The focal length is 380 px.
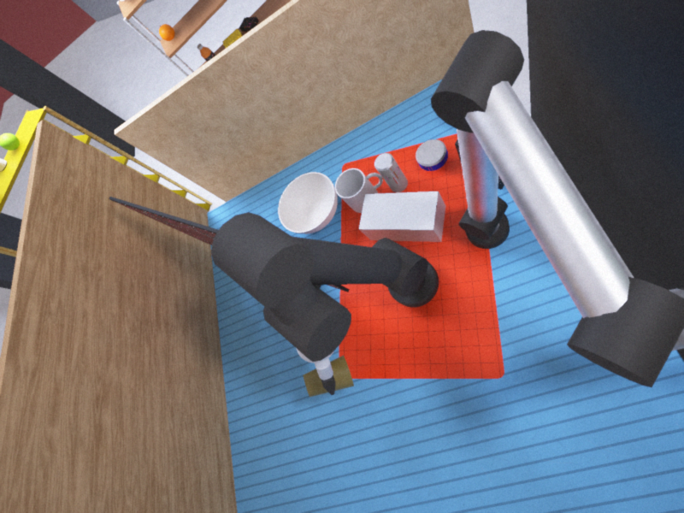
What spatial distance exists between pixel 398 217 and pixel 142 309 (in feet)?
2.359

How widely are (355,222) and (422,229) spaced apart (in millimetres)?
258

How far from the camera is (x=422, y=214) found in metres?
0.947

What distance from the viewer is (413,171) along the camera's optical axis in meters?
1.100

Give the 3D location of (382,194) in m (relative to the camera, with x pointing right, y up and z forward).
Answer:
(0.109, 0.166, 1.018)

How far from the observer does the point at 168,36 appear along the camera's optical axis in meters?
1.919

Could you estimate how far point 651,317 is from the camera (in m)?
0.351

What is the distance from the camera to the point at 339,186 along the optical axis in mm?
1100

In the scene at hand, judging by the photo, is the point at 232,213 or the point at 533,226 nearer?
the point at 533,226

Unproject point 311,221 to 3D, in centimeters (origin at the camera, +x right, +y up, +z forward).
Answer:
(-9.6, 11.3, 120.6)

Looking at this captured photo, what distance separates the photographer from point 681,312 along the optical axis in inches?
13.84

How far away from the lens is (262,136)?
1.362 m

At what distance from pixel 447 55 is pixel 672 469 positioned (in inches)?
47.69

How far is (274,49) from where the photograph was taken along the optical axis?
109.0 cm

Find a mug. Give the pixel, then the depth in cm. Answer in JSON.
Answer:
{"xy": [353, 185], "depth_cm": 114.4}

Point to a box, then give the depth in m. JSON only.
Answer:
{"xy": [403, 216], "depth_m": 0.968}

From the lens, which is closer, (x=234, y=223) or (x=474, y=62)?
(x=474, y=62)

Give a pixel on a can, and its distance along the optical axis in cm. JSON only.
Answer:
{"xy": [391, 172], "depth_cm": 100.0}

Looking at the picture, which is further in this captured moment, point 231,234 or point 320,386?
point 320,386

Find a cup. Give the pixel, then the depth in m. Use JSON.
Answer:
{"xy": [339, 375], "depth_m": 0.845}

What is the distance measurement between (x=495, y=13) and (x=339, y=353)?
1.987 meters
